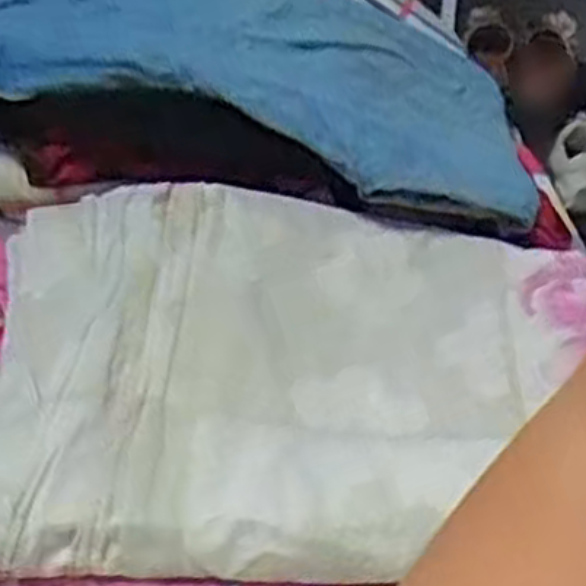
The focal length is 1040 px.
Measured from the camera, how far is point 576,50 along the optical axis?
192.7cm

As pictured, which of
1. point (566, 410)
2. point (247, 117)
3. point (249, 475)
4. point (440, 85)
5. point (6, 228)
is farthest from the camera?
point (440, 85)

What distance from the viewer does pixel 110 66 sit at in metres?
0.741

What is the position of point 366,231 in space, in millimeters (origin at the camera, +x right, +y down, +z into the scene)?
(51, -43, 731)

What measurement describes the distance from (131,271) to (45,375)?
0.088m

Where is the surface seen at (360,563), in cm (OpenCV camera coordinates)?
(3.7, 14.7, 55.8)

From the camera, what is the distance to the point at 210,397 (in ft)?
2.003

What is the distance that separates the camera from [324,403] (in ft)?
2.060

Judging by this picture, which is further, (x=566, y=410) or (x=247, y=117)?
(x=247, y=117)

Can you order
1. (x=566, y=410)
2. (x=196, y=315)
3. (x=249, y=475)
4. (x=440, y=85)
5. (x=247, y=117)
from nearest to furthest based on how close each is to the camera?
(x=566, y=410) < (x=249, y=475) < (x=196, y=315) < (x=247, y=117) < (x=440, y=85)

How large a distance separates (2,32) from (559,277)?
43.1 centimetres

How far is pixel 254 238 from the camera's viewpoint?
70.0 centimetres

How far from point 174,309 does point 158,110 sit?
161 millimetres

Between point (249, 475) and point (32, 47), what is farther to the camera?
point (32, 47)

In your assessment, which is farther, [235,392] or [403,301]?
[403,301]

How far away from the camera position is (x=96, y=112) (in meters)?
0.742

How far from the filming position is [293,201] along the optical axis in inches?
29.59

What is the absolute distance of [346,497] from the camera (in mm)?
572

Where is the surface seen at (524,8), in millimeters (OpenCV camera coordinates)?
(413, -506, 1895)

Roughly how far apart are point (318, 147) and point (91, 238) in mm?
166

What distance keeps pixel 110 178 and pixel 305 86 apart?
0.504 ft

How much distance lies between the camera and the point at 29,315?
2.175ft

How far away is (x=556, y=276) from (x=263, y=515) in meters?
0.283
